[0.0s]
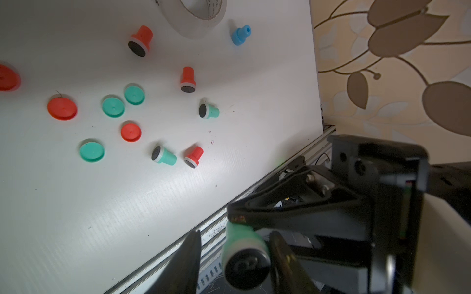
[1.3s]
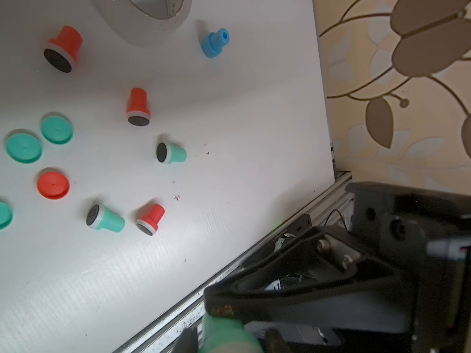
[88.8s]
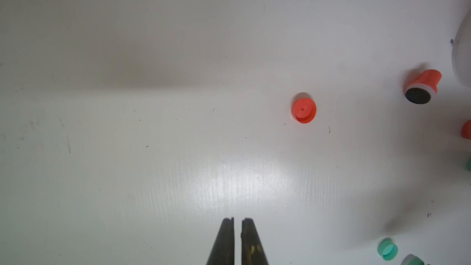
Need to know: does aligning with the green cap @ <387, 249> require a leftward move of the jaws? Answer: no
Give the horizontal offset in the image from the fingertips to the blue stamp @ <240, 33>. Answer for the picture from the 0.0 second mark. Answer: 1 cm to the right
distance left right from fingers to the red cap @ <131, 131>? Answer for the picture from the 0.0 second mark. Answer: 16 cm to the left
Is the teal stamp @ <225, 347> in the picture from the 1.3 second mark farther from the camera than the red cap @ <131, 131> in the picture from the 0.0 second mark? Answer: no
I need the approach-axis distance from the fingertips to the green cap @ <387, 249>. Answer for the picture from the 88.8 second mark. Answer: roughly 10 cm
